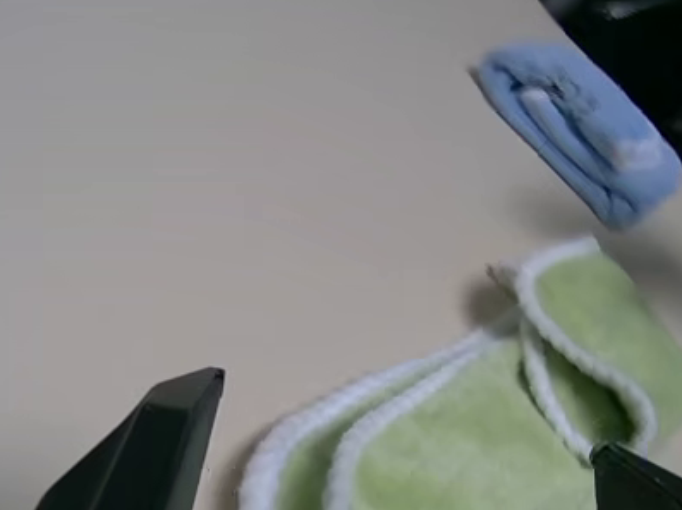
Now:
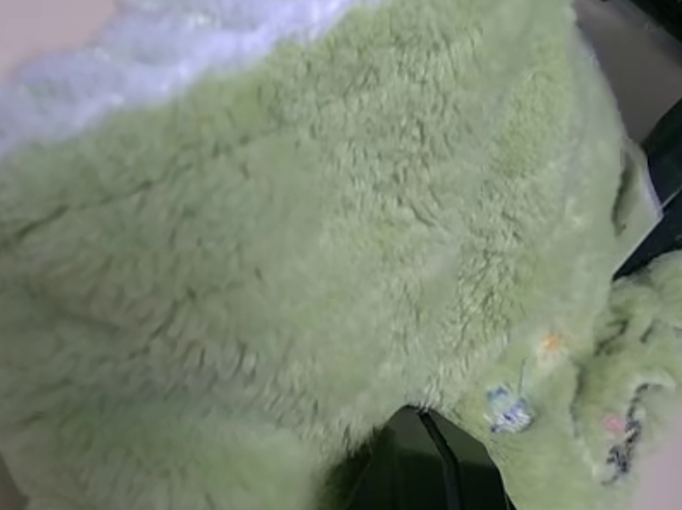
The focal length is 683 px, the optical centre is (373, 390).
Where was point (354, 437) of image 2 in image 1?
out of view
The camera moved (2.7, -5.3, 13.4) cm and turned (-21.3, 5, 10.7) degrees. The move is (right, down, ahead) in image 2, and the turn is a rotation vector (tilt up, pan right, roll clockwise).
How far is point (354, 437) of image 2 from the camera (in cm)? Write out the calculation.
Same point in image 1: out of view, so can't triangulate
Estimated depth ≈ 11.1 cm
